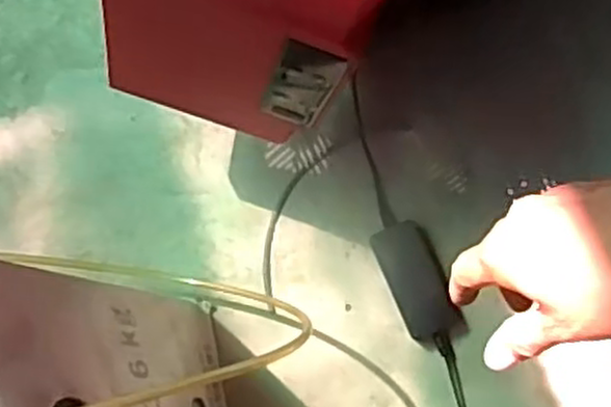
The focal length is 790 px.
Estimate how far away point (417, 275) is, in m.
0.820
